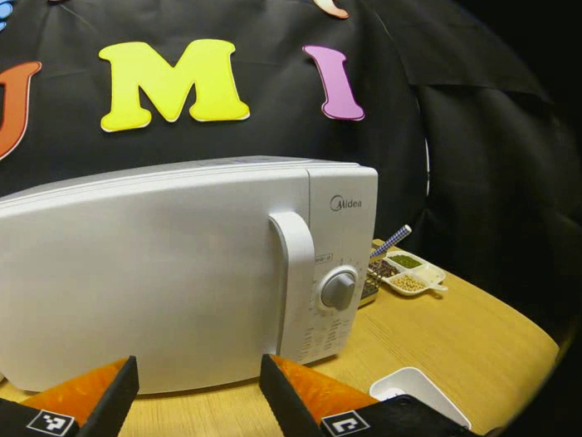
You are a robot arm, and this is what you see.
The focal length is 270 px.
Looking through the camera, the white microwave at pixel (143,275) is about 15.3 centimetres away.
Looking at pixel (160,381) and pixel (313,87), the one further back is pixel (313,87).
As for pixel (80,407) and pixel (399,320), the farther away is pixel (399,320).
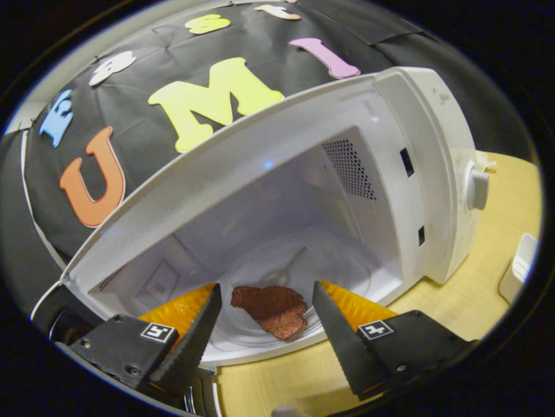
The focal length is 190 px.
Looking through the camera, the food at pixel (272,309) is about 19.1 centimetres away.
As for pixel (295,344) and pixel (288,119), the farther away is pixel (295,344).
